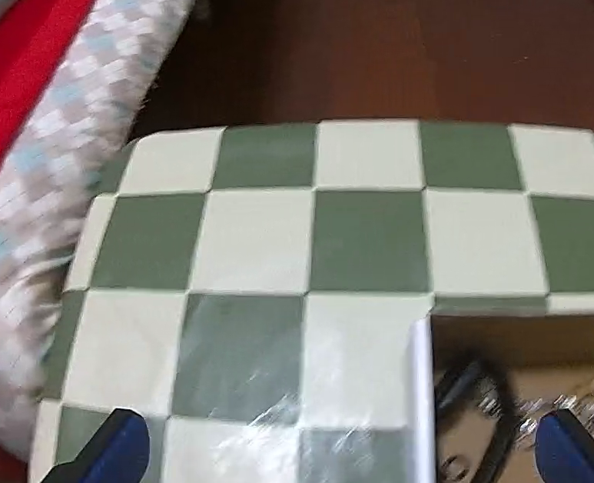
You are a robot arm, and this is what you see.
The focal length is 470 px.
Find the depth of pixel (439, 317).
[1] 29cm
[2] 19cm
Answer: 2
Let me check the distance from pixel (439, 317) to pixel (152, 53).
[1] 71cm
[2] 18cm
[3] 29cm
[4] 45cm
Answer: 4
So how far away from us is pixel (127, 434) in this picture?
[1] 10cm
[2] 2cm
[3] 5cm
[4] 1cm
Answer: 1
